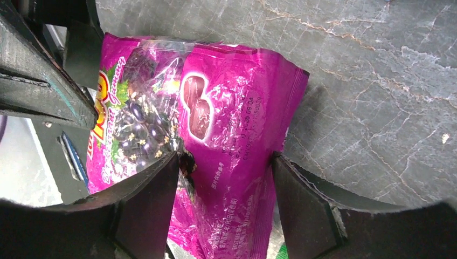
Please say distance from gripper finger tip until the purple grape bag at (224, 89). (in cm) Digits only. 4.7
